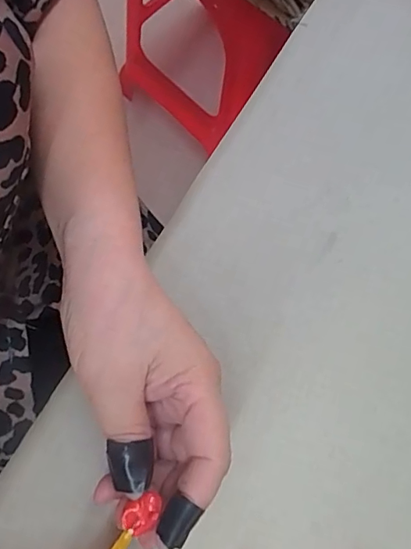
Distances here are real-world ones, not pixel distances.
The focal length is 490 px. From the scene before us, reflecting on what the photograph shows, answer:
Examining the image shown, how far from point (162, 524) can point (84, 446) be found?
0.254 ft

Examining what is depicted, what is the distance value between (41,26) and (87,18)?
0.03 m

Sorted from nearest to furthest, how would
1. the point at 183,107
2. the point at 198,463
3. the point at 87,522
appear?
the point at 198,463, the point at 87,522, the point at 183,107

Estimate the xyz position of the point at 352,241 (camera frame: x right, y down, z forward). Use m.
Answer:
(0.086, -0.020, 0.292)

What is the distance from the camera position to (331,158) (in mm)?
299

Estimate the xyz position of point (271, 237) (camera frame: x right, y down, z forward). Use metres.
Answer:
(0.038, -0.022, 0.289)

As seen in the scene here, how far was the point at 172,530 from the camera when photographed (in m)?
0.20

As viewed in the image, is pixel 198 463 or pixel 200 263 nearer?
pixel 198 463

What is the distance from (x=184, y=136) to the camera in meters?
1.06

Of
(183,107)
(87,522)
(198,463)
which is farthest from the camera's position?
(183,107)

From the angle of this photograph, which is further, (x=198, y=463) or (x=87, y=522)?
(x=87, y=522)

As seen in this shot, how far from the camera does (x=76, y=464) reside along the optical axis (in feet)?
0.84

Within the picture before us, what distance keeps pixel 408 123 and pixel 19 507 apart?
31.2 cm

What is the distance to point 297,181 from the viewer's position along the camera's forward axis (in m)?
0.29

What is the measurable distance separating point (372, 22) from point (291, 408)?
0.810 ft

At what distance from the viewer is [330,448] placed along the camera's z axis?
26.8 centimetres

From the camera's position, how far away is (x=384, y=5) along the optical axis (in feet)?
1.04

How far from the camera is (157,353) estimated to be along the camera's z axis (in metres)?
0.21

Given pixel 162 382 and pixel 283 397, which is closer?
pixel 162 382

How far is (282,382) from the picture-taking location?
0.27m

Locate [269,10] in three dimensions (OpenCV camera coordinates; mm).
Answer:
(75, -316, 576)

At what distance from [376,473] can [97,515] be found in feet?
0.48

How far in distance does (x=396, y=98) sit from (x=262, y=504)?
25.2cm
